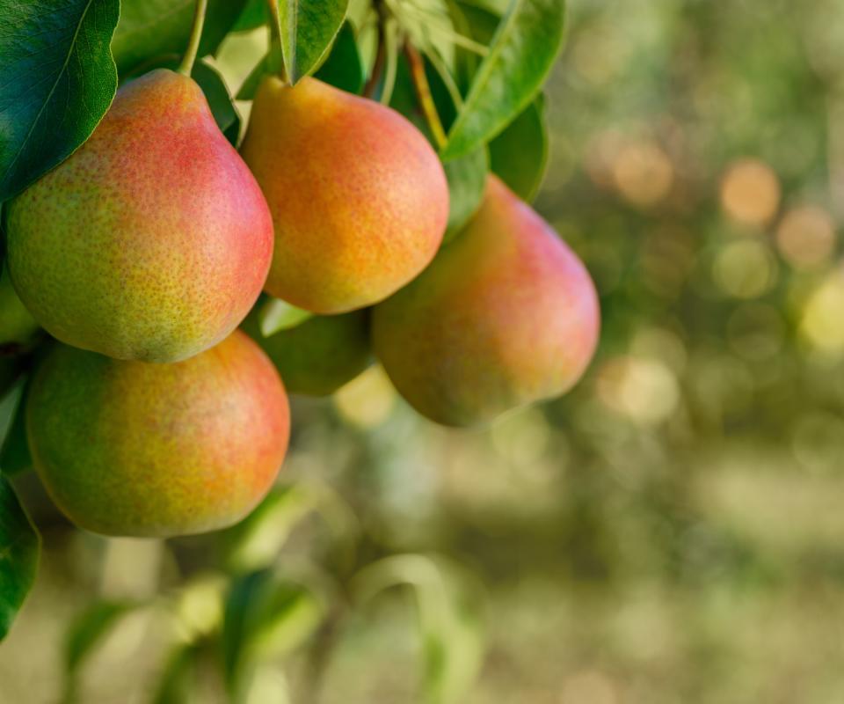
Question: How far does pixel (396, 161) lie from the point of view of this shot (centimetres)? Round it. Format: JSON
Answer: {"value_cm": 47}

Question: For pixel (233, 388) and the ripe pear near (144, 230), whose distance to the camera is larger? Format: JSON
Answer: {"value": "pixel (233, 388)"}

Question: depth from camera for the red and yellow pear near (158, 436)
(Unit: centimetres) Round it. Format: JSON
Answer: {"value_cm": 48}

